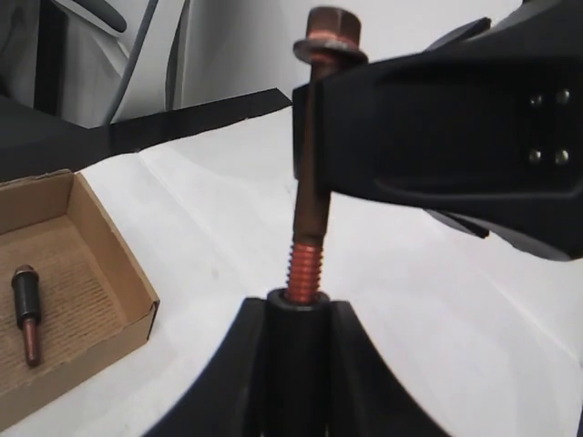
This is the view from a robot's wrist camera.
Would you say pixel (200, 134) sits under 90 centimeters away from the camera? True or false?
True.
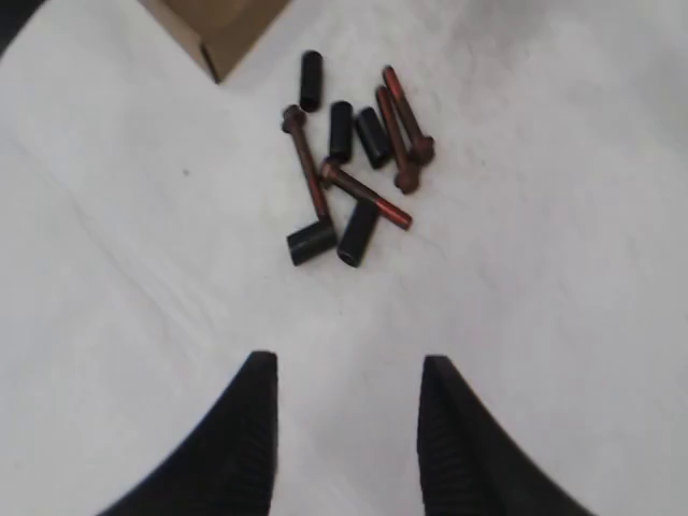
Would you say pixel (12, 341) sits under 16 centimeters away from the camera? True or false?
False.
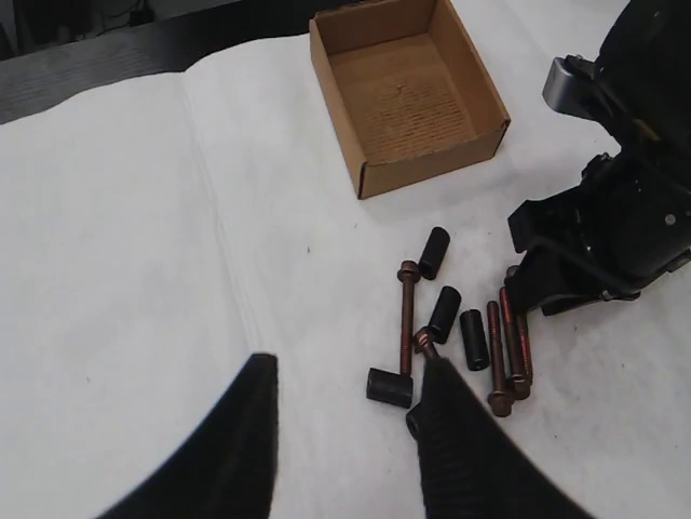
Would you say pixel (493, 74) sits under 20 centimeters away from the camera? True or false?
False.
